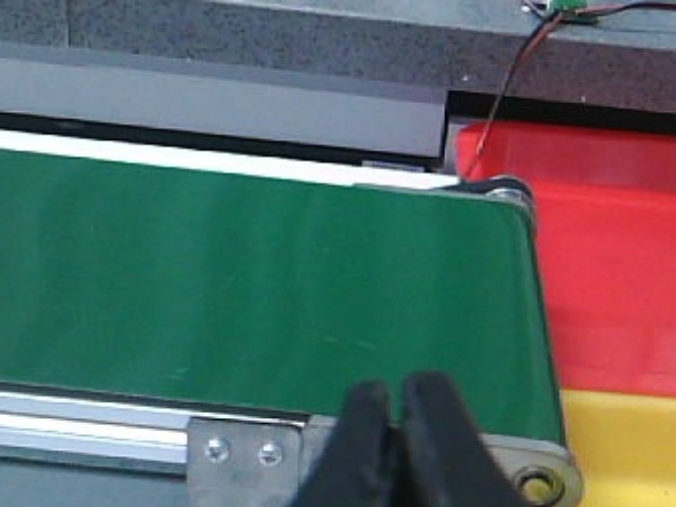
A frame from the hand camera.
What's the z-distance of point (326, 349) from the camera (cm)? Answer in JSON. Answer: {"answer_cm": 32.0}
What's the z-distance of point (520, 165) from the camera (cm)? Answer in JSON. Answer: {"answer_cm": 58.7}
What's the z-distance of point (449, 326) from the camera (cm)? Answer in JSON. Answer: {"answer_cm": 33.6}
